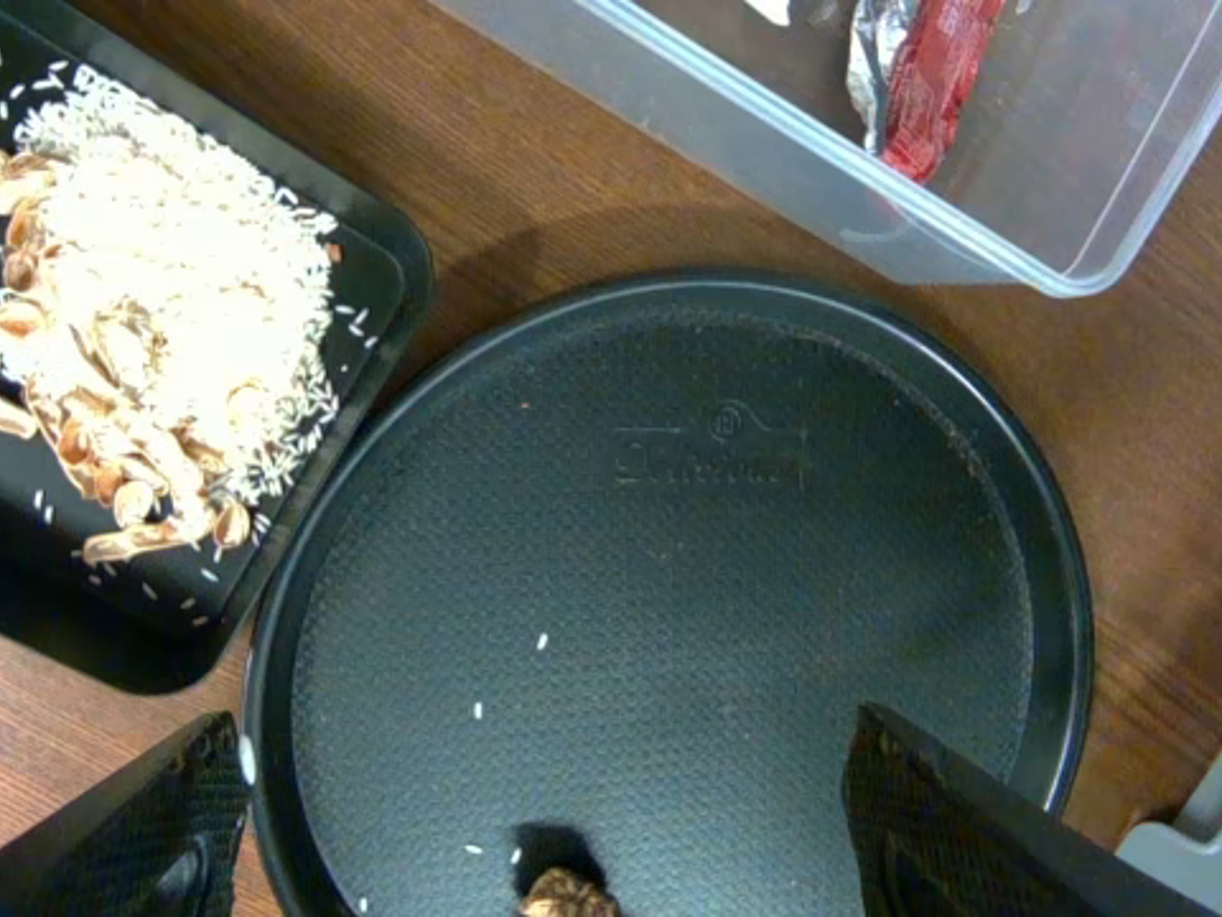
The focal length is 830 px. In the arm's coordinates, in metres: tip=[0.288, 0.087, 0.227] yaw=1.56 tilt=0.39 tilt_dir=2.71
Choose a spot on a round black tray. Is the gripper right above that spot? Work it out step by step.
Round black tray: at (698, 487)
Going straight down, the gripper lands at: (448, 486)
Error right in the picture ≈ 0.103 m
Error up in the picture ≈ -0.002 m
Picture right, in the arm's axes = (cos(yaw), sin(yaw)) = (cos(1.56), sin(1.56)) = (0.011, 1.000)
Picture up, in the arm's axes = (-sin(yaw), cos(yaw)) = (-1.000, 0.011)
Move = error right × picture right + error up × picture up = 0.103 × (0.011, 1.000) + (-0.002) × (-1.000, 0.011) = (0.003, 0.103) m
Target = tip + move = (0.288, 0.087) + (0.003, 0.103) = (0.291, 0.190) m
Distance to move = √(0.003² + 0.103²) = 0.103 m
Lined up (within 0.02 m)? 0.103 ≥ 0.02, so no
